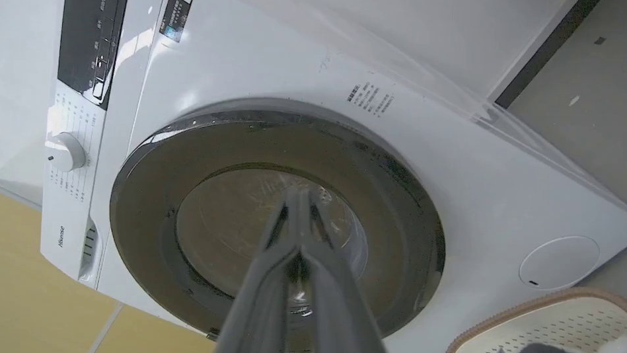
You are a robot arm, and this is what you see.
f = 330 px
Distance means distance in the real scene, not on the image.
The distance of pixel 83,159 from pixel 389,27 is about 71.5 cm.
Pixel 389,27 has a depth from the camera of 80.6 cm.
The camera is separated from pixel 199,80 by 37.3 cm.
